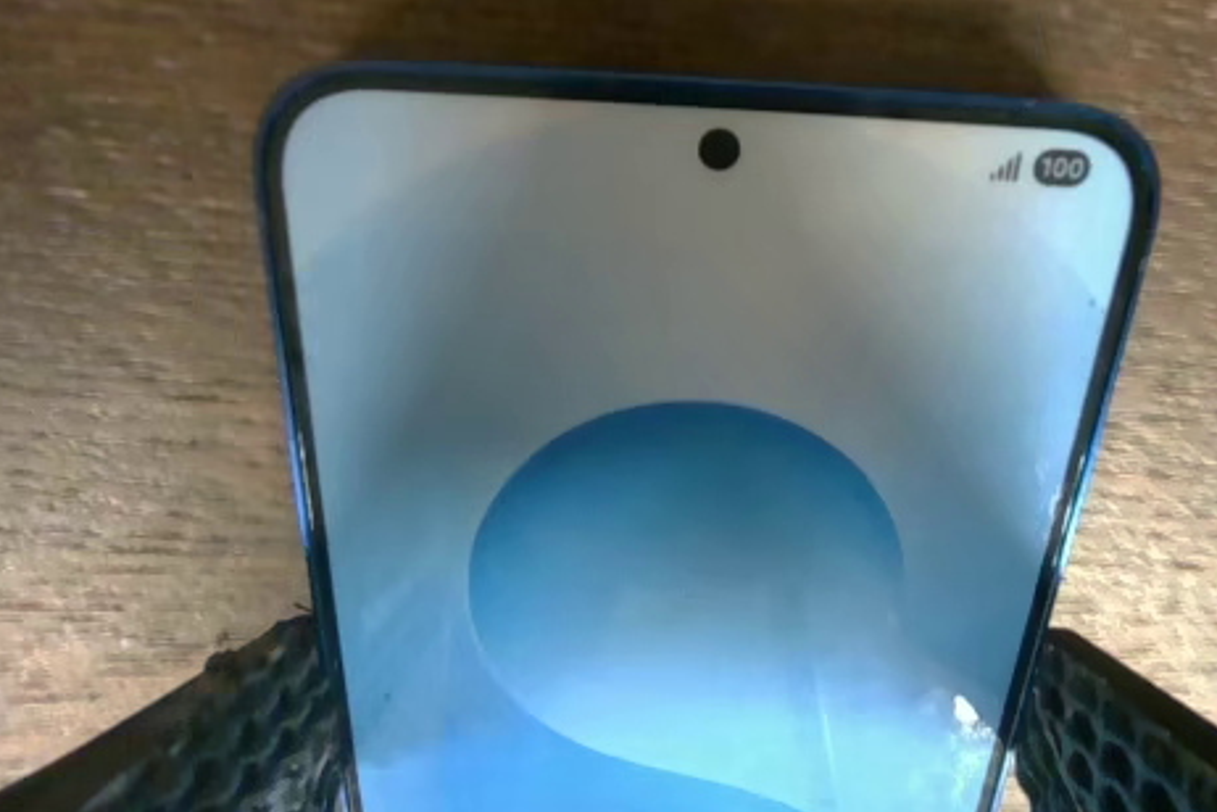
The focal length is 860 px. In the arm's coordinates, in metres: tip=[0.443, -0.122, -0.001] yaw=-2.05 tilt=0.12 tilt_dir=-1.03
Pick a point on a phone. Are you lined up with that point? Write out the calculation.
Phone: pixel (702, 317)
Going straight down, the gripper lands at: (691, 671)
Offset right in the image ≈ 0.000 m
Offset up in the image ≈ 0.043 m
Image right, in the arm's axes = (cos(yaw), sin(yaw)) = (cos(-2.05), sin(-2.05)) = (-0.461, -0.887)
Image up, in the arm's axes = (-sin(yaw), cos(yaw)) = (0.887, -0.461)
Move = offset right × image right + offset up × image up = 0.000 × (-0.461, -0.887) + 0.043 × (0.887, -0.461) = (0.038, -0.020) m
Goal = tip + move = (0.443, -0.122) + (0.038, -0.020) = (0.481, -0.142) m
Distance to move = √(0.038² + (-0.020)²) = 0.043 m
Lined up (within 0.02 m)? 0.043 ≥ 0.02, so no
